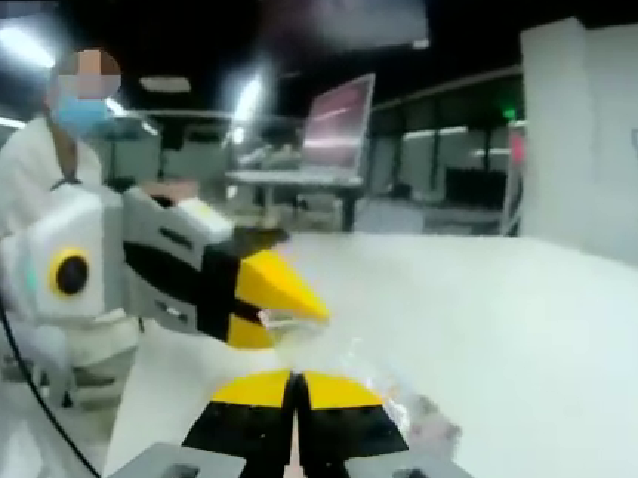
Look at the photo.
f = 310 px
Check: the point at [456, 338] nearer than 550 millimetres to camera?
yes
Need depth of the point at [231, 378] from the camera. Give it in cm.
18.0 centimetres or so.
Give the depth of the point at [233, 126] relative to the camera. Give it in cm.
The camera is 403.7 centimetres from the point at [233, 126].
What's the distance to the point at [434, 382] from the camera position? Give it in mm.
Looks like 196 millimetres.
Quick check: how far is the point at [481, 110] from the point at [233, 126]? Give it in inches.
Approximately 129.7 inches.
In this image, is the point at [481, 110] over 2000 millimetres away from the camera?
yes
